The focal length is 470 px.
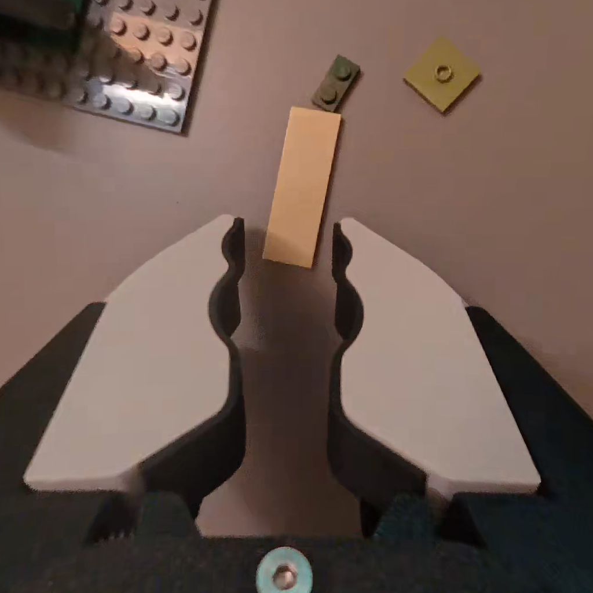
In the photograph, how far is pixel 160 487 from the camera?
67 mm

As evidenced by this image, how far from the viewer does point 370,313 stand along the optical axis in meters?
0.09

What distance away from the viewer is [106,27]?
0.469 ft

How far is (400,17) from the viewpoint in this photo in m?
0.14

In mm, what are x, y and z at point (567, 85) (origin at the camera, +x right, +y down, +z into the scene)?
(80, -63, 132)

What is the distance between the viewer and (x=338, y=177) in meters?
0.14

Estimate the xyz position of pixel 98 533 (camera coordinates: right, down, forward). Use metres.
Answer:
(-0.024, 0.029, 0.060)

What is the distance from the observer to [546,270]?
0.460 ft

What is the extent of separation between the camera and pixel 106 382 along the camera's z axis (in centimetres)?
7.7

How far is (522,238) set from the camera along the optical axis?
0.14 meters

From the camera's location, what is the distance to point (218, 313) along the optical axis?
9.5cm
